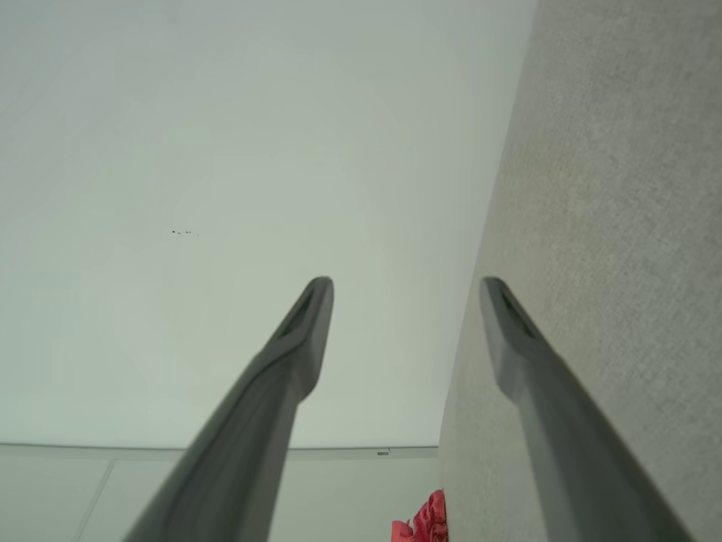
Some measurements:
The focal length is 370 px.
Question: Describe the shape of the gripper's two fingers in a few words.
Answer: long, with rounded tips

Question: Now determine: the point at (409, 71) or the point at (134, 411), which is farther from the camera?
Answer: The point at (134, 411).

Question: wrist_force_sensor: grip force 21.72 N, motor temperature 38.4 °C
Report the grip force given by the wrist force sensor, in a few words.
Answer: 21.72 N

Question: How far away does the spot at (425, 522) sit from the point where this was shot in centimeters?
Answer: 58.3 centimeters.

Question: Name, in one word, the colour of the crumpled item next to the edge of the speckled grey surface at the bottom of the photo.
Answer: Red

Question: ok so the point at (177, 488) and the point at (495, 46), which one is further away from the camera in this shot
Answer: The point at (495, 46).

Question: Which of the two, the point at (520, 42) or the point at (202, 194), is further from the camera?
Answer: The point at (202, 194).

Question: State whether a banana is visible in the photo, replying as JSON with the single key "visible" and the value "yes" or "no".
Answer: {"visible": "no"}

